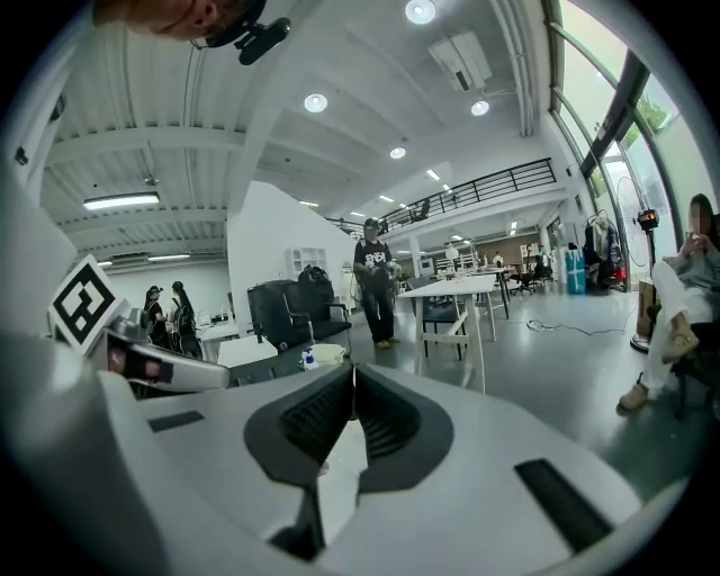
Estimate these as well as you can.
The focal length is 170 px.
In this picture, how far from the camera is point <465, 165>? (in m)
4.361 m

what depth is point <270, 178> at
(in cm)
550.0 cm

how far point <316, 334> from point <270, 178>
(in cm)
674.2 cm

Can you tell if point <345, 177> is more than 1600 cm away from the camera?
no

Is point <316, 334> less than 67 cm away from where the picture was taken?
no

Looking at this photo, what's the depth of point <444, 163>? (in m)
4.888 m

